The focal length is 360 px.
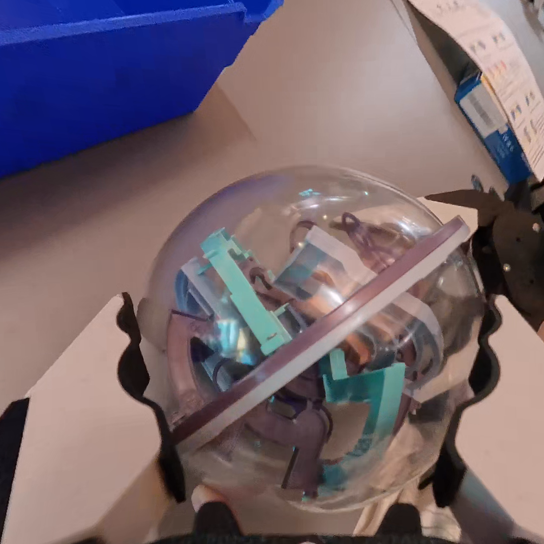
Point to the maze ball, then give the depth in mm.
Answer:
(310, 329), 103 mm

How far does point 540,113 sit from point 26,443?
3.108 feet

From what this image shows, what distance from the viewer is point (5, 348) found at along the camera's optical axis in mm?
188

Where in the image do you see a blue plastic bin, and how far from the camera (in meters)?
(21, 78), 0.157 meters

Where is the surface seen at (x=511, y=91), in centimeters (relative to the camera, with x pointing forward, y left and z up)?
(63.7, -42.4, 30.7)

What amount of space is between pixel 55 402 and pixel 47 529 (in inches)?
1.23

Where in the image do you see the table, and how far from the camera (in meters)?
(323, 102), 0.403 meters

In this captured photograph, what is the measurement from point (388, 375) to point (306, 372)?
1.10 inches

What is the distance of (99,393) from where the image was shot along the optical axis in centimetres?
8.5

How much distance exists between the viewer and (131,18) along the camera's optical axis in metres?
0.169

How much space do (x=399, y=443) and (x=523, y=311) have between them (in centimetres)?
16.5

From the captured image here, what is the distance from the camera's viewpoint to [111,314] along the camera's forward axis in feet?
0.382

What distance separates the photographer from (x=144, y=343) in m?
0.146

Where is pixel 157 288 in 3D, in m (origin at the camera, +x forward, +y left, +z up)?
(0.145, 0.043, -0.009)

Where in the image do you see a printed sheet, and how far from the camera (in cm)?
[474,46], 62.2 cm

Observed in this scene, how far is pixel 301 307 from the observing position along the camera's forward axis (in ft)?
0.396

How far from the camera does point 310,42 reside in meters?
0.426

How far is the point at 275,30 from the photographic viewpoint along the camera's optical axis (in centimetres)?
40.0
